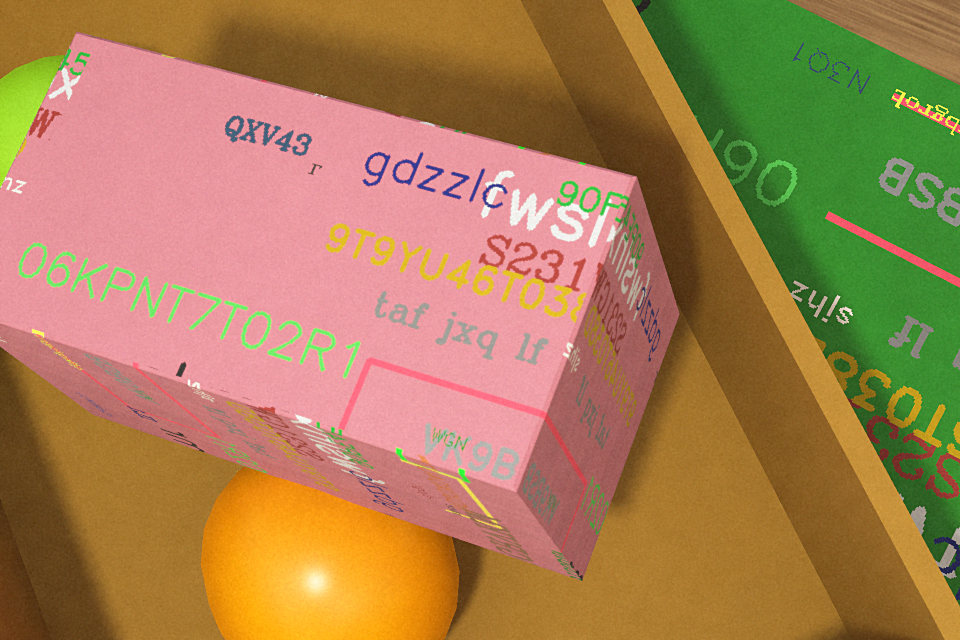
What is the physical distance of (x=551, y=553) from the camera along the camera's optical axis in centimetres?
36.4

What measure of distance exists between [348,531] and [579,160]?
14.8 centimetres

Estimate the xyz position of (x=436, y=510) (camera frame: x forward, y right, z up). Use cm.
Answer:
(36.8, -0.9, -4.0)

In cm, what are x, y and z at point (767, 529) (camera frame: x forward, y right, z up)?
(46.2, 7.5, -5.5)

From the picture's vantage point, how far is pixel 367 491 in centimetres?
37.8

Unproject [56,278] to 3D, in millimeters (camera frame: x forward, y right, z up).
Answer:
(352, -85, 8)

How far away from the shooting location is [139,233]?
35.2 cm

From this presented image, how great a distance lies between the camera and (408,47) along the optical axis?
509 millimetres

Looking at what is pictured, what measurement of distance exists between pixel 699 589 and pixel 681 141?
0.389 ft

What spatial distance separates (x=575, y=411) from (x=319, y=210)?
0.208 ft

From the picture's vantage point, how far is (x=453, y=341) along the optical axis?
0.329 meters

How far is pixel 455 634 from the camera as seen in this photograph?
0.453 metres

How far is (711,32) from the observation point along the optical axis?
1.687ft

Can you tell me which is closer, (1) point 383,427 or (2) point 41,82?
(1) point 383,427

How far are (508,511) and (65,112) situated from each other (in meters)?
0.125

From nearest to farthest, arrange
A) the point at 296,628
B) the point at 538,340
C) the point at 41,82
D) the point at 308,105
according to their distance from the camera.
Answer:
the point at 538,340 → the point at 308,105 → the point at 296,628 → the point at 41,82

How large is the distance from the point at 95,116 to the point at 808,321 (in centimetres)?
21.2

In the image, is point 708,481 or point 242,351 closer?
point 242,351

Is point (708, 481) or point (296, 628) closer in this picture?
point (296, 628)

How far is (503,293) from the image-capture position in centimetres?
33.0

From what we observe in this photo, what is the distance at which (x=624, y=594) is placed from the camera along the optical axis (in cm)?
45.7

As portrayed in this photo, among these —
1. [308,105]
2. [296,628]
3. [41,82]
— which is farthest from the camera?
[41,82]

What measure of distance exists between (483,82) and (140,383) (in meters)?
0.183
